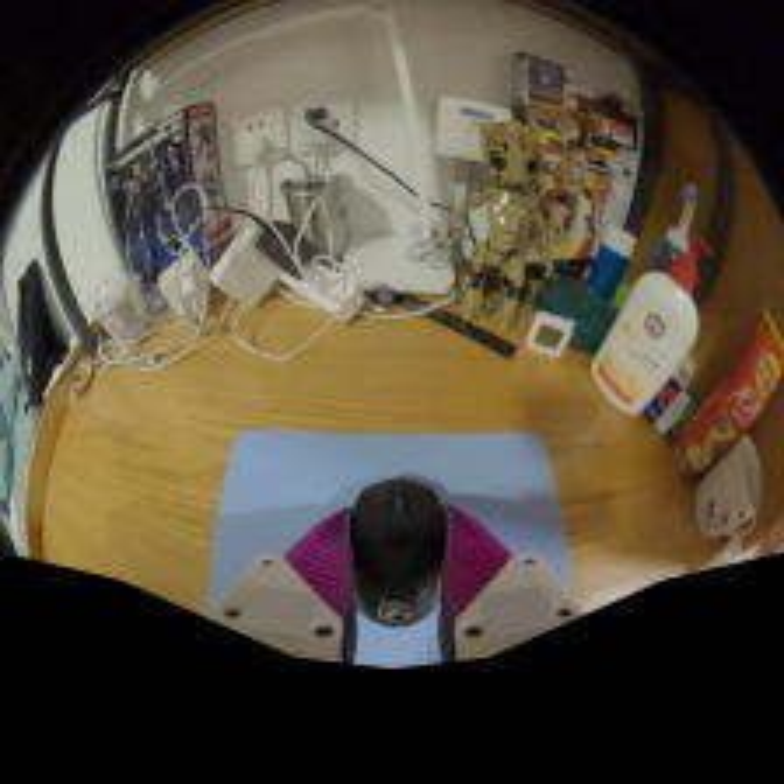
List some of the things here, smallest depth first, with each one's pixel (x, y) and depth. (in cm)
- blue mouse pad: [278, 484]; 21.4 cm
- gold robot figurine: [512, 152]; 22.1 cm
- blue bottle: [617, 246]; 28.5 cm
- small white square box: [547, 334]; 29.5 cm
- white power adapter: [243, 271]; 30.6 cm
- white power strip: [330, 292]; 30.6 cm
- white power adapter: [183, 285]; 31.7 cm
- metal cup: [327, 229]; 33.2 cm
- black ruler: [439, 316]; 33.7 cm

